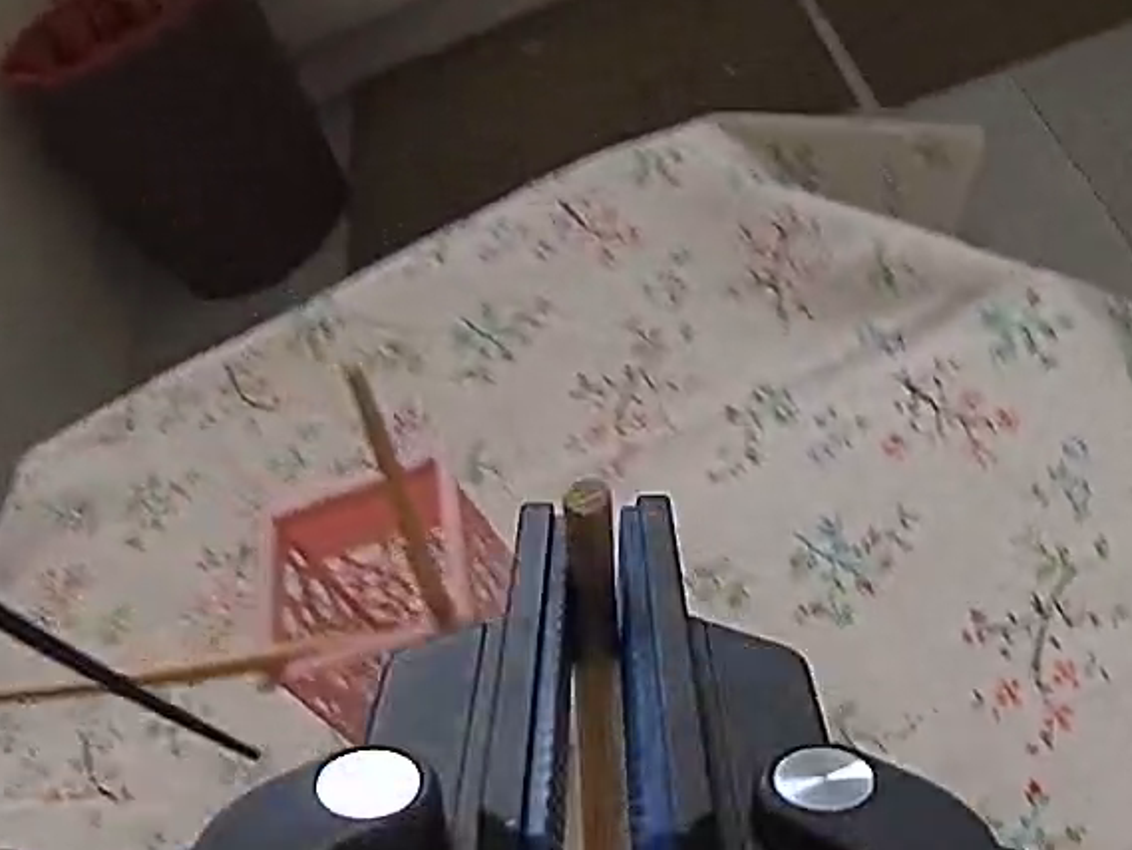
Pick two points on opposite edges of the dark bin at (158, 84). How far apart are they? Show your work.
Physical span ≈ 22.7 cm
Opposite edges: (92, 194), (286, 57)
Apparent span = √((286 − 92)² + (194 − 57)²) = 237 px
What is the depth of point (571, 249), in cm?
61.5
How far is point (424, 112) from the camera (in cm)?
130.9
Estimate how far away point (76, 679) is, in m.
0.537
